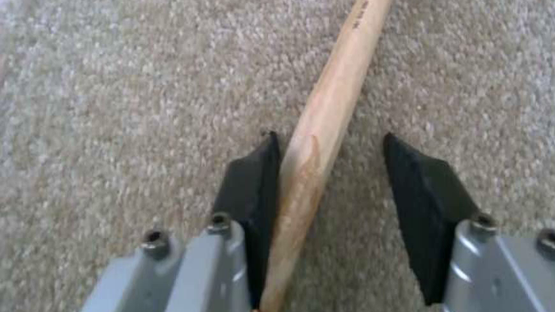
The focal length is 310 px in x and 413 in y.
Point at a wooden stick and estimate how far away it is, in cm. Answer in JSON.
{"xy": [357, 40], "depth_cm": 14.4}
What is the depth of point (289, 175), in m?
0.121
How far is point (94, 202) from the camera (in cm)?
13.9
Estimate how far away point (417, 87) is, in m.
0.159
